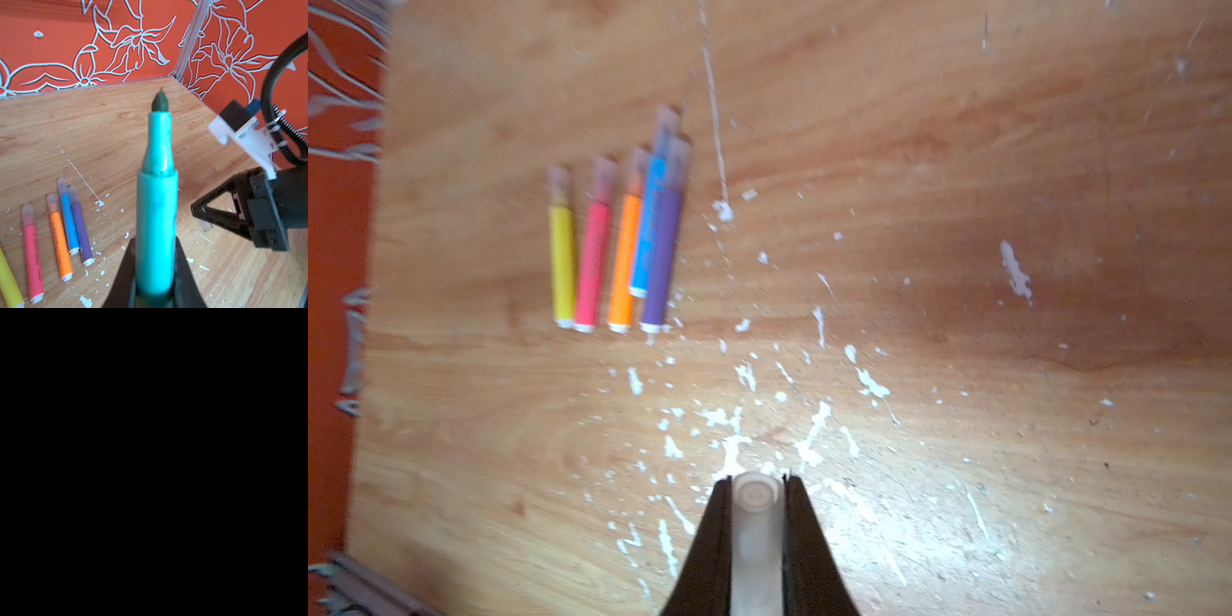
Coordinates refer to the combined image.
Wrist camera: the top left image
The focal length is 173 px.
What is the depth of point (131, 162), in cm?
42.6
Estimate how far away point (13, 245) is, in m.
0.264
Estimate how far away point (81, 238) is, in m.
0.284
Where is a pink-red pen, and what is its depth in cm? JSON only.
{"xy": [33, 258], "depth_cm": 25.2}
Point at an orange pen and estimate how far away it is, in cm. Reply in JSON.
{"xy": [59, 245], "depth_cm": 26.9}
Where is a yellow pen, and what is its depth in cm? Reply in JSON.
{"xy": [2, 266], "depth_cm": 23.8}
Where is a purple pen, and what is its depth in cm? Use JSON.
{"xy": [82, 232], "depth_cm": 28.9}
